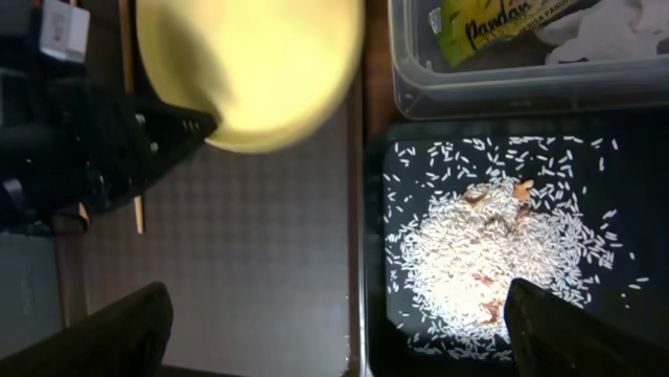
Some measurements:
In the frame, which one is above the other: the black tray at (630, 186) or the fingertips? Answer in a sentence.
In the frame, the black tray at (630, 186) is above the fingertips.

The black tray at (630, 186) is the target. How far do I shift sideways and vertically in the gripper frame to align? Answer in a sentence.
Move 19.9 centimeters to the right and 2.2 centimeters down.

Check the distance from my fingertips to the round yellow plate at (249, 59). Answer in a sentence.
The gap is 24.0 centimeters.

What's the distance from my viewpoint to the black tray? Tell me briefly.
Around 22.4 centimeters.

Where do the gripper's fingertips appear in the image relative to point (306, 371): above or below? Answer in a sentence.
In the image, the gripper's fingertips are above point (306, 371).

